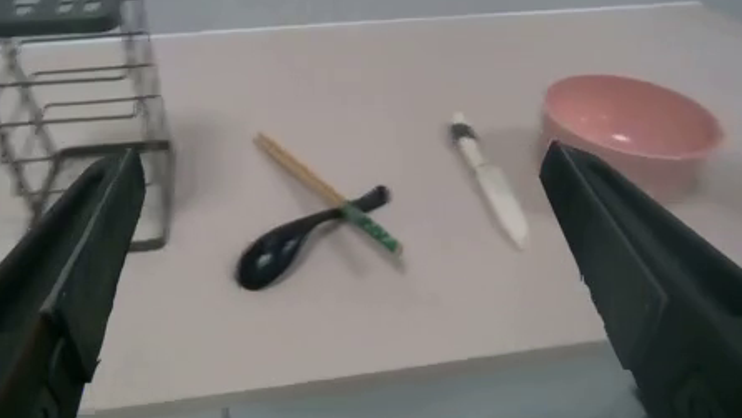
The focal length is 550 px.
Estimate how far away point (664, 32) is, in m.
0.852
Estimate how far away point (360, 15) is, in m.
0.838
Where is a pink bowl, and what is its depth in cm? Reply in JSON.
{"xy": [616, 115], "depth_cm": 55.5}
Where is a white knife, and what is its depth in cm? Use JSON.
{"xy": [491, 179], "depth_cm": 51.9}
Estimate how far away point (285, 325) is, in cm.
38.9
